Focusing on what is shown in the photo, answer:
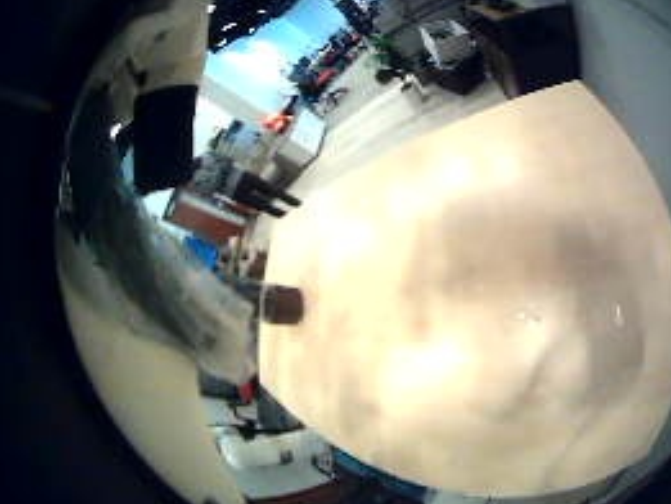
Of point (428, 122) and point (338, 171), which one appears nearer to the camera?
point (428, 122)

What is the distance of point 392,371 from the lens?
0.316 metres

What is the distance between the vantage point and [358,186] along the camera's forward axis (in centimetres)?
51.7

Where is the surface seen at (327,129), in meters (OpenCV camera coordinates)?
(-0.242, -1.996, 2.893)

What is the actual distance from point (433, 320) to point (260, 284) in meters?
0.457

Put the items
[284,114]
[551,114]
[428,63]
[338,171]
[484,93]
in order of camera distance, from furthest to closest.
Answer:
[284,114], [338,171], [428,63], [484,93], [551,114]

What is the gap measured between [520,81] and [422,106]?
109.0 cm

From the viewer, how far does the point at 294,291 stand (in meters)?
0.603

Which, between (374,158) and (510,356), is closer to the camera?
(510,356)

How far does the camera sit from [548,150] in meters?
0.146

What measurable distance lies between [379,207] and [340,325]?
290 mm

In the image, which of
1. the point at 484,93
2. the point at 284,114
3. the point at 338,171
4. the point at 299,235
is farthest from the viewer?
the point at 284,114

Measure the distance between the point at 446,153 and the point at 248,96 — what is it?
393.9 centimetres

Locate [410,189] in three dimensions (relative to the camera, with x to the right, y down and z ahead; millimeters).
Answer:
(153, -133, 369)

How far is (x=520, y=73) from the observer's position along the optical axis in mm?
360

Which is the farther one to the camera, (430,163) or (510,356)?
(430,163)

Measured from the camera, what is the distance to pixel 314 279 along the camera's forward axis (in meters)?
0.578

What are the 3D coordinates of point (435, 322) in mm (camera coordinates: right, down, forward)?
(150, 118, 271)

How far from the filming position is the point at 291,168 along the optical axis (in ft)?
9.943

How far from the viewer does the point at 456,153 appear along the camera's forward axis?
0.291 m

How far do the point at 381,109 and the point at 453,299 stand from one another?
2.395 metres

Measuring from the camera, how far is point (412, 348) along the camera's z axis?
0.294 meters

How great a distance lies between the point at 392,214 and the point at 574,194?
1.120 ft
